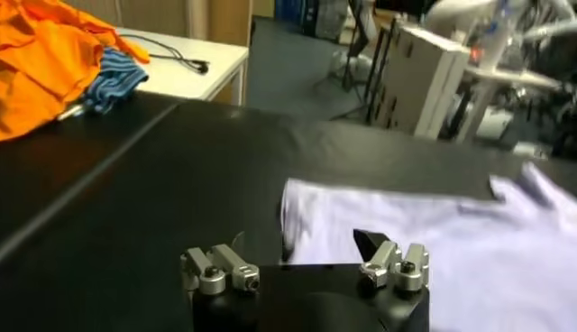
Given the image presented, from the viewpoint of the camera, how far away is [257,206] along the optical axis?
38.8cm

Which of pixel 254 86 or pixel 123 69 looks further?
pixel 254 86

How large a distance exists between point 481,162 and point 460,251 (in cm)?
30.0

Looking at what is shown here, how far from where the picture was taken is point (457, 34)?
163.8cm

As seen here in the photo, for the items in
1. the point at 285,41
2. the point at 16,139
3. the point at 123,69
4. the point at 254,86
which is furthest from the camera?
the point at 285,41

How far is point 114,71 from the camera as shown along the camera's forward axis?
56.5 centimetres

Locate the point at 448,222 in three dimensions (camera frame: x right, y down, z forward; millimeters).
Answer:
(213, 69, 393)

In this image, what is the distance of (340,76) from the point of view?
11.614 ft

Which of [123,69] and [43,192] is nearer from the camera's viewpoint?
[43,192]

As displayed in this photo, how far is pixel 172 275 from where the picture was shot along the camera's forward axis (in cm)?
28.8

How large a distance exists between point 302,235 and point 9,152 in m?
0.431

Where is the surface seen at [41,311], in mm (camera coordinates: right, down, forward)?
(-205, 117, 245)

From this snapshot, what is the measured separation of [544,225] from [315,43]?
5400 millimetres

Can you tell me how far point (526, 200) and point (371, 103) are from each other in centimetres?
201.1

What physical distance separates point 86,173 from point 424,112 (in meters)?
1.266

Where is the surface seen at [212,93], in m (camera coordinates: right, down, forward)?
(-0.200, -0.202, 0.780)

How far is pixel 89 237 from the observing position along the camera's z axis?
312 mm

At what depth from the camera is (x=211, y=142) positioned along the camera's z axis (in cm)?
50.8

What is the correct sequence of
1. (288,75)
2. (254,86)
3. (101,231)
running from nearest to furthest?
1. (101,231)
2. (254,86)
3. (288,75)

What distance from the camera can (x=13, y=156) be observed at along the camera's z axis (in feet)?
1.345

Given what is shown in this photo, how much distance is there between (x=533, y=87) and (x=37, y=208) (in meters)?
1.680

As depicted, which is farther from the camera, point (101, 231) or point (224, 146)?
point (224, 146)

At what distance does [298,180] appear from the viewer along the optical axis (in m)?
0.448
